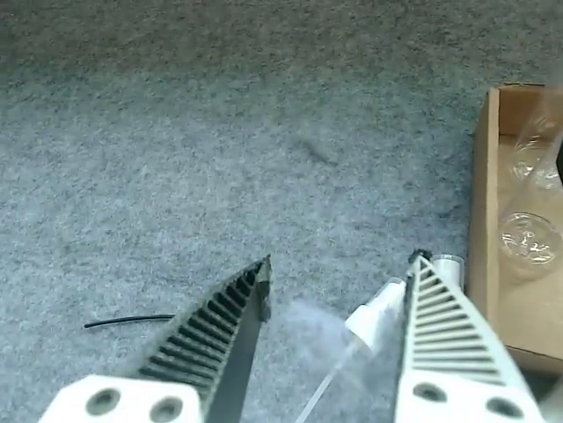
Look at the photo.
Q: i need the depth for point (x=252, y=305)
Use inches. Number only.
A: 4.6
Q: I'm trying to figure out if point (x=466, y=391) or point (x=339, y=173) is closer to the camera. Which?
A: point (x=466, y=391)
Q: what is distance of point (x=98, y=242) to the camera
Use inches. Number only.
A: 10.6
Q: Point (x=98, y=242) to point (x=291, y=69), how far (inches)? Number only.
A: 7.8
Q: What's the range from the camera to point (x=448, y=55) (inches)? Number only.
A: 12.2
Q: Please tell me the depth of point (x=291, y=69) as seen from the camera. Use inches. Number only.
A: 12.8
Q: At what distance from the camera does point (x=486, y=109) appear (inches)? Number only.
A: 9.4
